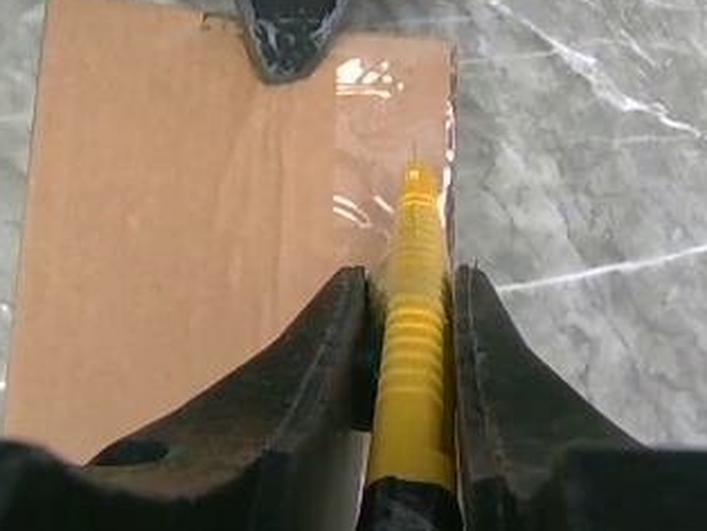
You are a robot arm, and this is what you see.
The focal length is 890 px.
depth separation the spot at (467, 437) to the spot at (579, 3) = 21 centimetres.
camera depth of the spot at (570, 426) = 8 centimetres.
depth to the spot at (160, 34) = 21 centimetres.
the spot at (460, 226) vs the spot at (311, 145) depth delta = 8 centimetres.
depth to the spot at (57, 262) = 21 centimetres.
